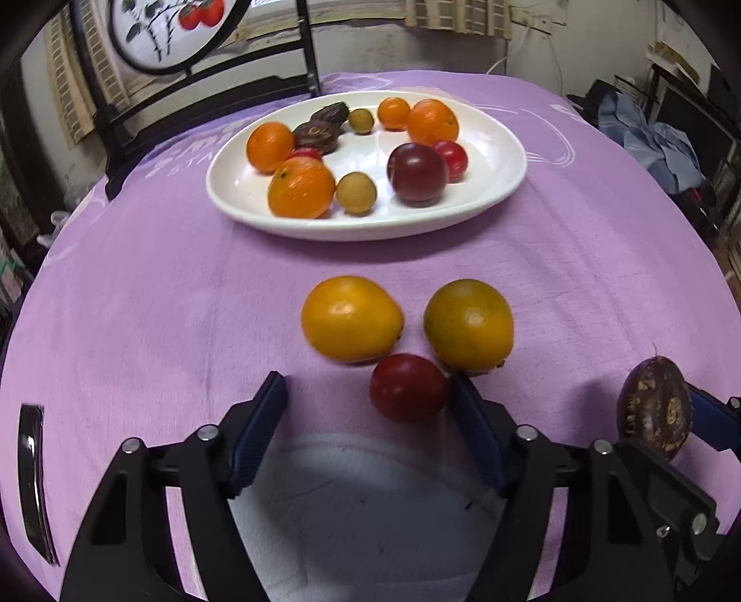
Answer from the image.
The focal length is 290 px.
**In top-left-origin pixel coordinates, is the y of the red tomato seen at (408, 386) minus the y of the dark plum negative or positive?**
positive

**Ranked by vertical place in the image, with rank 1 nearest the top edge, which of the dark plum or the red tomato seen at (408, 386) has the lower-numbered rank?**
the dark plum

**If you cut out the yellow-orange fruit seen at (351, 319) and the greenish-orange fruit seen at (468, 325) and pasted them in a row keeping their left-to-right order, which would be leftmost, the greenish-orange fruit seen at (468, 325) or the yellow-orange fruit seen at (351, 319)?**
the yellow-orange fruit

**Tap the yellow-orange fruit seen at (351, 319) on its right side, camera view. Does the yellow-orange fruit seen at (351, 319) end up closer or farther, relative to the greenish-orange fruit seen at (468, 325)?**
farther

